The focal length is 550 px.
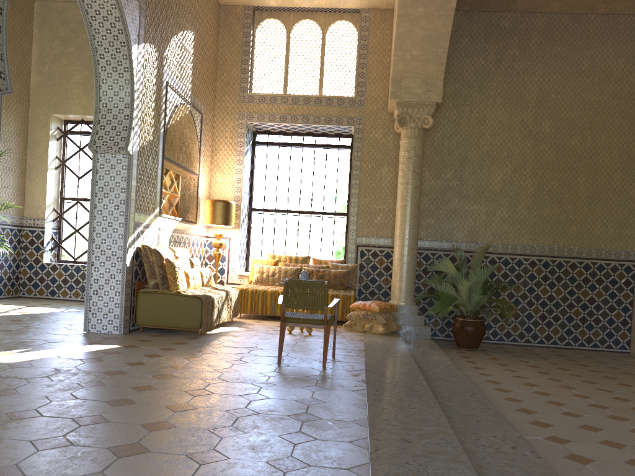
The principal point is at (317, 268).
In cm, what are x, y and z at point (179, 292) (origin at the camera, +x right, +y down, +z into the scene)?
(-247, 42, 981)

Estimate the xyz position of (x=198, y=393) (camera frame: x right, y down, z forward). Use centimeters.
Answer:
(-128, 133, 587)

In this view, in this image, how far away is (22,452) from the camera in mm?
3923

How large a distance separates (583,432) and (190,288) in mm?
7123

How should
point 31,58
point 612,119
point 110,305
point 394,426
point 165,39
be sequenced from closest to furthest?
point 394,426
point 110,305
point 165,39
point 612,119
point 31,58

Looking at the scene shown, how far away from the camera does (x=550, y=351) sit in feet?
43.1

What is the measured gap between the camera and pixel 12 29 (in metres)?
13.9

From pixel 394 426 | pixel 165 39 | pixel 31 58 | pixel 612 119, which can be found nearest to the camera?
pixel 394 426

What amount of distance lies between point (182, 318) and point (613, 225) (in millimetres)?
10663

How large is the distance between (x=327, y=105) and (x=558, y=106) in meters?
5.78

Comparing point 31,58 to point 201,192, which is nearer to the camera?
point 201,192

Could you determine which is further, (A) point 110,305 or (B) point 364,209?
(B) point 364,209

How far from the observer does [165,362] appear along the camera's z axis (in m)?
7.39

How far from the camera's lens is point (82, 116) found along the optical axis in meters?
14.8

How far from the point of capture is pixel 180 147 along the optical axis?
11899 mm

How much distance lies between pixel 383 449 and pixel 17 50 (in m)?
14.6

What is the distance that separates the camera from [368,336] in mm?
11118

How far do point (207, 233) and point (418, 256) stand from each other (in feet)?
18.1

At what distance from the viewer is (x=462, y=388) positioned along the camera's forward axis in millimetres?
7684

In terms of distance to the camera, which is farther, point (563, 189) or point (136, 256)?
point (563, 189)

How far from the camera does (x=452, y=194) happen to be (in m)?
13.9

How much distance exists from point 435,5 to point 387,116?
303 centimetres

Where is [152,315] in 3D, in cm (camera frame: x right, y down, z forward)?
(-293, 83, 979)
